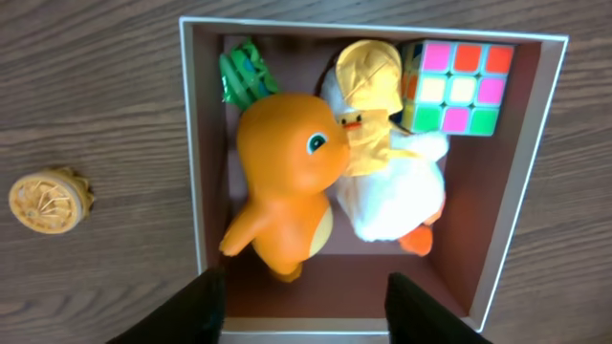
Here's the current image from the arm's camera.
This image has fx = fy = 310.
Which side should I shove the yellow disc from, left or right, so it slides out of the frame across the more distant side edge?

left

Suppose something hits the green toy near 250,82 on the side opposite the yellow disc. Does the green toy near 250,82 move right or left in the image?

left

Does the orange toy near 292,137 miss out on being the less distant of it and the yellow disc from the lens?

no

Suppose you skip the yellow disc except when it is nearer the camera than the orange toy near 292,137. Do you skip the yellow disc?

yes

